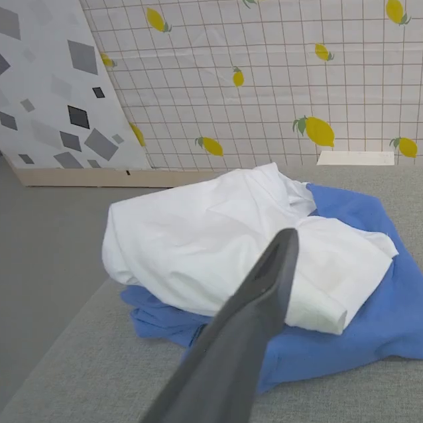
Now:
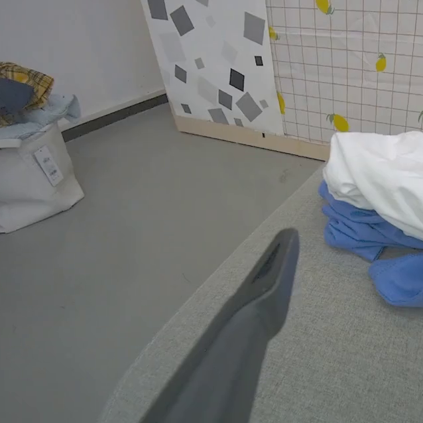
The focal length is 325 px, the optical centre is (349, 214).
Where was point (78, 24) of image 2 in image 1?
out of view
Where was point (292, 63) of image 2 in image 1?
[139, 89]
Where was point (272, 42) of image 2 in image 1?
[110, 70]
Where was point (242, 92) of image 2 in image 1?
[88, 130]
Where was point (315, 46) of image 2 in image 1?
[161, 68]
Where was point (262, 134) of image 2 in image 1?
[126, 172]
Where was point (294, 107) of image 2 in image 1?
[156, 137]
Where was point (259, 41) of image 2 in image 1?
[93, 70]
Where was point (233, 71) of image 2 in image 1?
[71, 108]
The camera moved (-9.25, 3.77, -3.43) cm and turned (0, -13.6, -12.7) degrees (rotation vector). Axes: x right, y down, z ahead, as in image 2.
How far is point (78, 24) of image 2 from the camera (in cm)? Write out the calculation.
In image 1: out of view, so can't triangulate
Depth by eye ≈ 131.6 cm
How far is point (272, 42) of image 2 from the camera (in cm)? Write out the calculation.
In image 1: (110, 70)
Lens distortion: too large to triangulate
Depth by eye ≈ 103.0 cm
